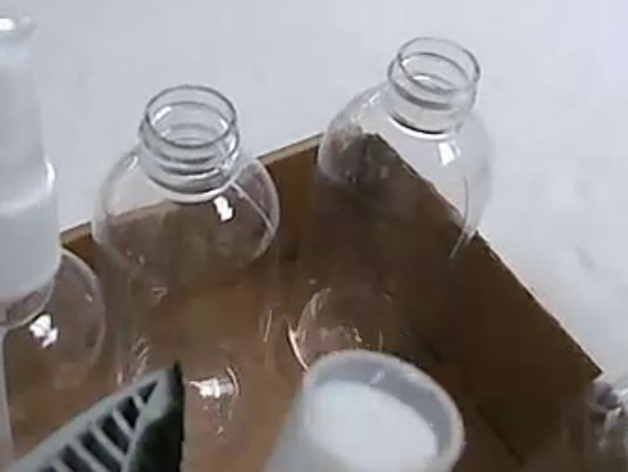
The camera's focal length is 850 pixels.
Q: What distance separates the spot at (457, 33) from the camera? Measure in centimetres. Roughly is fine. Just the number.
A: 37
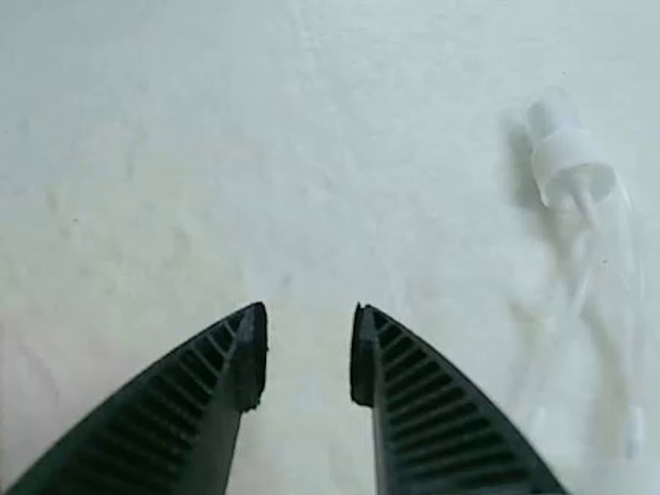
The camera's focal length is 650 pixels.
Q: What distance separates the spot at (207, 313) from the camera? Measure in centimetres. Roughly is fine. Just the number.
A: 21
